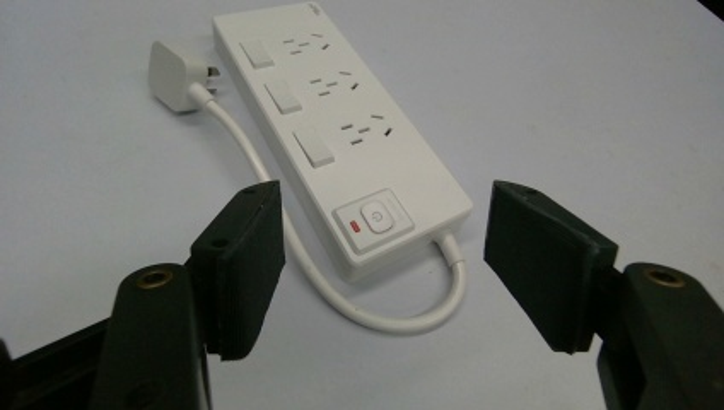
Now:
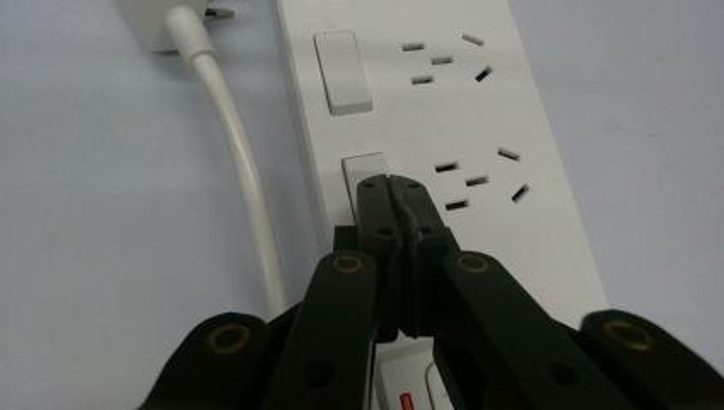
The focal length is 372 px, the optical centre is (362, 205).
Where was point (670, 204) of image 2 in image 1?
[484, 136]
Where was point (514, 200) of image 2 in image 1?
[386, 135]
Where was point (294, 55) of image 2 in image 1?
[256, 94]
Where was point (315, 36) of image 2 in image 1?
[265, 84]
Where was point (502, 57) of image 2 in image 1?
[362, 77]
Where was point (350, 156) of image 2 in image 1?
[296, 129]
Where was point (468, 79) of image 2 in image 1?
[347, 89]
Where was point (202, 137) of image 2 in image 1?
[213, 149]
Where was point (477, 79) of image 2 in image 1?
[352, 88]
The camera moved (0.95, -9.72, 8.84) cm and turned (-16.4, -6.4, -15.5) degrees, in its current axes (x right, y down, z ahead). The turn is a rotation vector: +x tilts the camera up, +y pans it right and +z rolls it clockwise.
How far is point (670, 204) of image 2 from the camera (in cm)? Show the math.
Match in image 1: (484, 136)
Lens distortion: small
Without the rotation = (484, 136) rotated by (16.4, 6.4, 15.5) degrees = (577, 59)
Shift in y = 59 - 204 = -145 px
Pixels from centre = 59 - 205 = -146 px
Depth = (focal length * move down - pixels from centre * move ahead) / shift = (372 * (-9.72) - (-146) * 8.84) / (-145) = (-3615.84 - (-1290.64)) / (-145) = -2325.2 / (-145) = 16.0 cm
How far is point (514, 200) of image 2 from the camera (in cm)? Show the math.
Match in image 1: (386, 135)
Lens distortion: small
Without the rotation = (386, 135) rotated by (16.4, 6.4, 15.5) degrees = (468, 31)
Shift in y = 31 - 200 = -169 px
Pixels from centre = 31 - 205 = -174 px
Depth = (focal length * move down - pixels from centre * move ahead) / shift = (372 * (-9.72) - (-174) * 8.84) / (-169) = (-3615.84 - (-1538.16)) / (-169) = -2077.68 / (-169) = 12.3 cm
